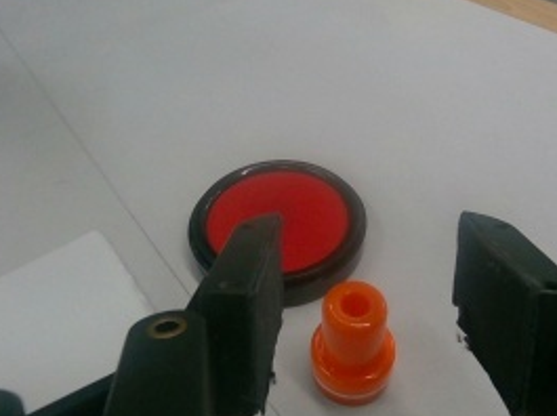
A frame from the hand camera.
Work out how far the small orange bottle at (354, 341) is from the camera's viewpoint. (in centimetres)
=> 12.4 centimetres.
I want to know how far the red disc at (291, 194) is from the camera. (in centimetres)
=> I'd say 19.0 centimetres.
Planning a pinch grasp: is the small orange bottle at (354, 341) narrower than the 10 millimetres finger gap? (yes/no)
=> no
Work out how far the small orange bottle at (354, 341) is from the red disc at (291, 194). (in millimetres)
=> Straight line: 82 millimetres.
